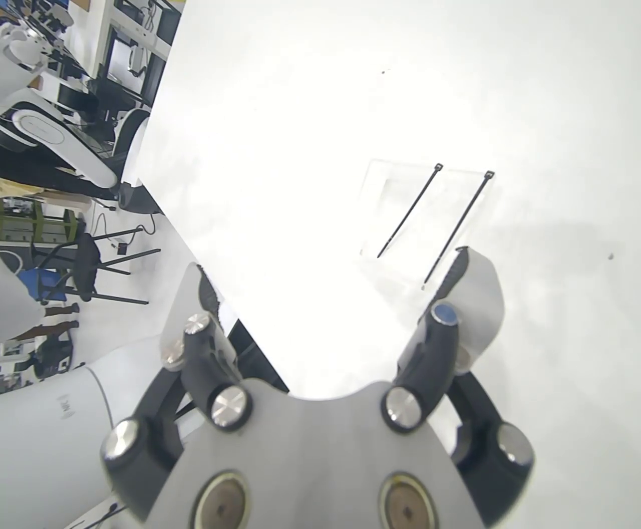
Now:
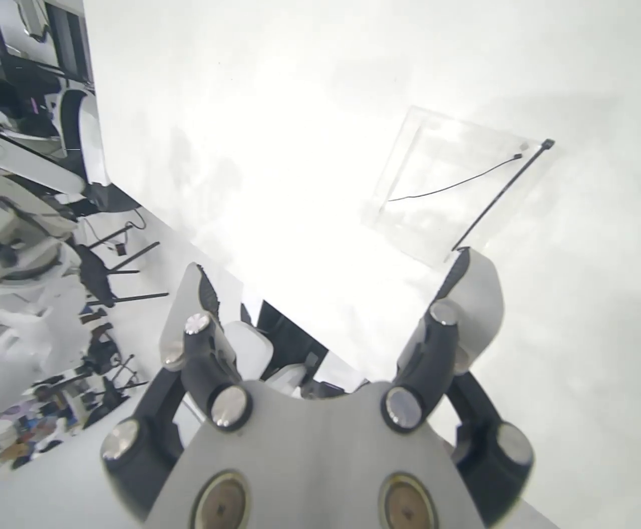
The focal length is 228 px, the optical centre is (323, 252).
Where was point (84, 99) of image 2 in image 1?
[147, 118]
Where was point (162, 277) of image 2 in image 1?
[148, 285]
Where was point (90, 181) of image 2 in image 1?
[122, 180]
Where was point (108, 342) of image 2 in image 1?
[65, 342]
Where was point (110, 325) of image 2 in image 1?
[76, 324]
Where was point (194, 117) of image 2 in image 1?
[219, 132]
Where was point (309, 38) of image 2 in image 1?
[317, 90]
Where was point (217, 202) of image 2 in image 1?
[214, 202]
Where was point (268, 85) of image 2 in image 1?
[280, 117]
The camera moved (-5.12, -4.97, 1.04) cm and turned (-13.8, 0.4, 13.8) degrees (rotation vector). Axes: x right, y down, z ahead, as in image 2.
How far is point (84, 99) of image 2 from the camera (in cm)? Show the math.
Same point in image 1: (147, 118)
Lens distortion: too large to triangulate
Estimated depth ≈ 125.9 cm
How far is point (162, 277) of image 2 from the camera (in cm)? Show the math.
Same point in image 1: (148, 285)
Lens distortion: small
Without the rotation = (148, 285) rotated by (13.8, -0.4, -13.8) degrees = (156, 271)
Parallax in x = 156 − 162 = -6 px, too small to triangulate
Estimated depth ≈ 220.6 cm
